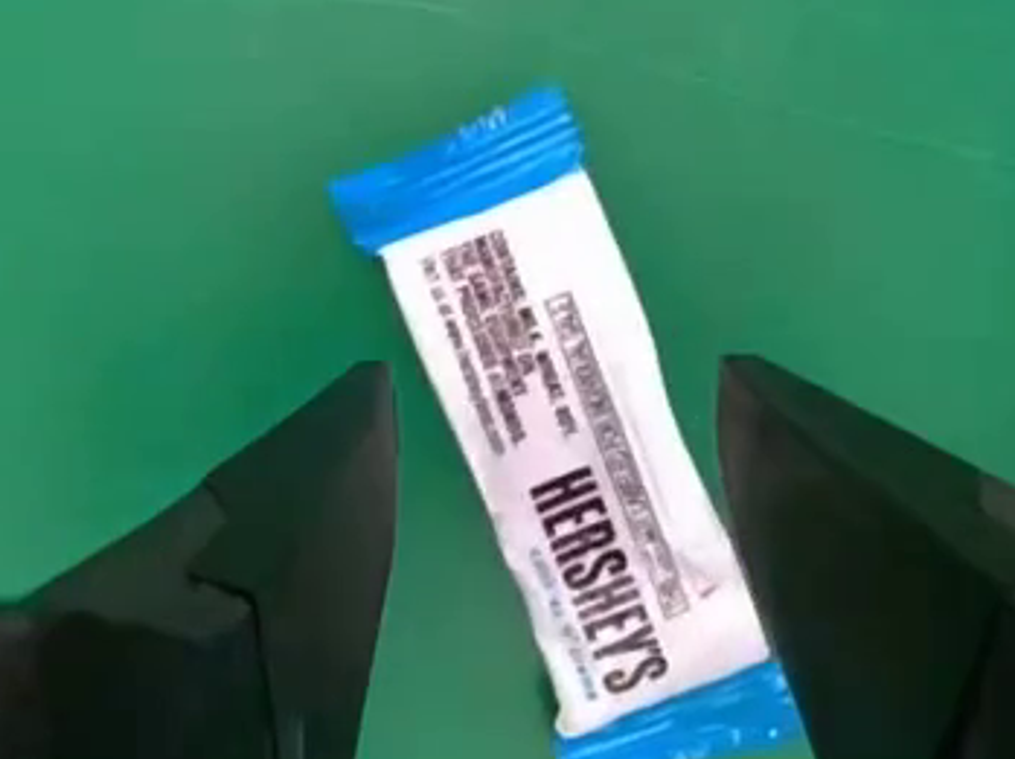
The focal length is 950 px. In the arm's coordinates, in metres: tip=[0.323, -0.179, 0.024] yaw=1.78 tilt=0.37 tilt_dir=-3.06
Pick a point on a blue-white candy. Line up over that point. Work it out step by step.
Blue-white candy: pixel (548, 458)
Going straight down, the gripper lands at: (528, 385)
Gap right in the image ~ 0.003 m
Gap up in the image ~ -0.010 m
Image right, in the arm's axes = (cos(yaw), sin(yaw)) = (cos(1.78), sin(1.78)) = (-0.208, 0.978)
Image up, in the arm's axes = (-sin(yaw), cos(yaw)) = (-0.978, -0.208)
Move = gap right * image right + gap up * image up = 0.003 * (-0.208, 0.978) + (-0.010) * (-0.978, -0.208) = (0.009, 0.005) m
Target = tip + move = (0.323, -0.179) + (0.009, 0.005) = (0.332, -0.174) m
Distance to move = sqrt(0.009**2 + 0.005**2) = 0.010 m
Already lined up (within 0.02 m)? 0.010 < 0.02, so yes
